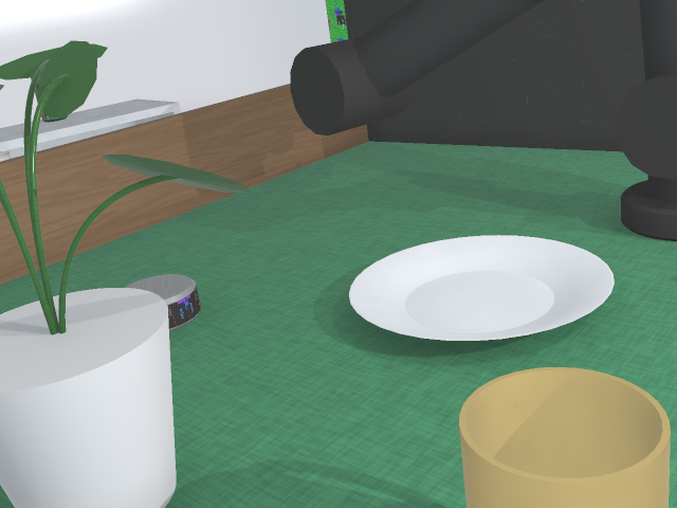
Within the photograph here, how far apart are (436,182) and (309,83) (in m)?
0.313

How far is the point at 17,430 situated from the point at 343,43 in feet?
2.021

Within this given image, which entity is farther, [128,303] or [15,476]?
[128,303]

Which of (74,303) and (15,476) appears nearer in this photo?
(15,476)

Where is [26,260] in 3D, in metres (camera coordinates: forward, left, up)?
(0.438, 0.185, -0.004)

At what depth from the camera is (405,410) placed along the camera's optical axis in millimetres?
550

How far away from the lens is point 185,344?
70.7 cm

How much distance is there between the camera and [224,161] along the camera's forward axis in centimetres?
120.0

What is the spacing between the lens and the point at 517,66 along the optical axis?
1.209m

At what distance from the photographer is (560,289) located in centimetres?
69.5

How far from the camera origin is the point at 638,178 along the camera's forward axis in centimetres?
100.7

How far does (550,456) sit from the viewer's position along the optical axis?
385mm

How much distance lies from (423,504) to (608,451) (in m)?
0.129

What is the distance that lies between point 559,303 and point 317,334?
224 mm

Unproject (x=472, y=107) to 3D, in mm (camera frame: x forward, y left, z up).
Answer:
(1292, -236, 258)

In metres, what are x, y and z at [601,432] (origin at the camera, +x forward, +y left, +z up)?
(0.367, -0.132, -0.089)

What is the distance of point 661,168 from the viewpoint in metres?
0.774

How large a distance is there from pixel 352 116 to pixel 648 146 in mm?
331

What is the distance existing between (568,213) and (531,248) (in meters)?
0.169

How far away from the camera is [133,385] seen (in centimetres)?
42.7
